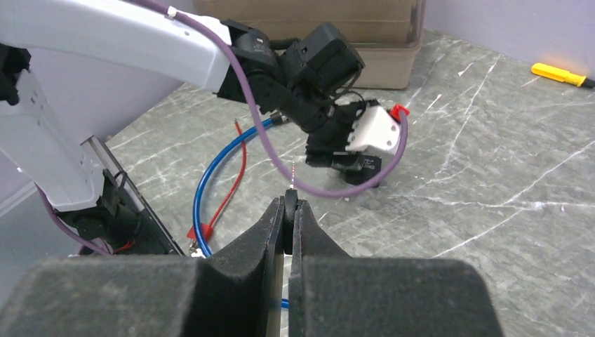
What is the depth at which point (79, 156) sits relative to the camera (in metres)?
0.39

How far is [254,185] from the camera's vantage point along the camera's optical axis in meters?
0.56

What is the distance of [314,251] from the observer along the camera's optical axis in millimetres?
82

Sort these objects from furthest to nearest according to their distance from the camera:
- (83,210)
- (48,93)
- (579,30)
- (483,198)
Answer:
1. (48,93)
2. (579,30)
3. (483,198)
4. (83,210)

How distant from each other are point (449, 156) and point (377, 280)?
0.54 metres

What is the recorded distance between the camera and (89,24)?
0.24m

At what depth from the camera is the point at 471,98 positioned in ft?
1.88

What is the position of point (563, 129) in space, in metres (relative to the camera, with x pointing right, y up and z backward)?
(0.437, 0.063, -0.505)

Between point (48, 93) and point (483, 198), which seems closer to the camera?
point (483, 198)

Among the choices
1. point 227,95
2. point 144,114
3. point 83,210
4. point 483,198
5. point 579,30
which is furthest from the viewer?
point 144,114

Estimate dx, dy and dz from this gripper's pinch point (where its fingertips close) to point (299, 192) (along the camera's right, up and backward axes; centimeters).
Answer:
(-0.1, -2.6, -40.0)

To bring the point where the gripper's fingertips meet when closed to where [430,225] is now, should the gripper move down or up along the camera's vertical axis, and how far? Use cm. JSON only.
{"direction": "down", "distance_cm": 7.0}

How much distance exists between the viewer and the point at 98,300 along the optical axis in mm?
31

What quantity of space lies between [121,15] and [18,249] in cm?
58.9

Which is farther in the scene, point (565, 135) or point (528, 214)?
point (565, 135)

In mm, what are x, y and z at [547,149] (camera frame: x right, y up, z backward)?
(399, 28, -491)

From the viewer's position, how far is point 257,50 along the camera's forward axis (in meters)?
0.31

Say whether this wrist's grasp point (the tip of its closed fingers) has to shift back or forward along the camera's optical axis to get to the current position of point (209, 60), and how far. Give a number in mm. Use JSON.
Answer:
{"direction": "forward", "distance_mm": 140}

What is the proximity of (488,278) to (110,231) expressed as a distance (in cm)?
56.8

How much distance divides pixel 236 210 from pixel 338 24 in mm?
371

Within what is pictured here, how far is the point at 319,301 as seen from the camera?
1.20 inches

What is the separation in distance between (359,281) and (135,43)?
301 mm

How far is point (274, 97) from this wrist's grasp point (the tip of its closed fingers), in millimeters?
212

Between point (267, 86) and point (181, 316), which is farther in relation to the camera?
point (267, 86)

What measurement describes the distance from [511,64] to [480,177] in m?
0.28

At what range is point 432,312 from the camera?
3.0 centimetres

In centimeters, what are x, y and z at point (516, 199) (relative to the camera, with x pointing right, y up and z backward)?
(32.5, -4.9, -46.1)
